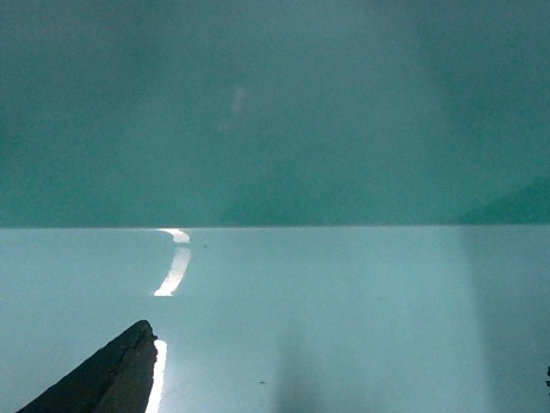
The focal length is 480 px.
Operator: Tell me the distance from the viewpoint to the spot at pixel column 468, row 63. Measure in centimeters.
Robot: approx. 11.2 centimeters
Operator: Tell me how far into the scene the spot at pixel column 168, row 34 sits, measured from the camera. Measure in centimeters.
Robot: approx. 11.2 centimeters
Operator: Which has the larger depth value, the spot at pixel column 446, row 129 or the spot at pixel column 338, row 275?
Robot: the spot at pixel column 338, row 275
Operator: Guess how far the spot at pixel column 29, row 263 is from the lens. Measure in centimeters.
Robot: approx. 19.3 centimeters
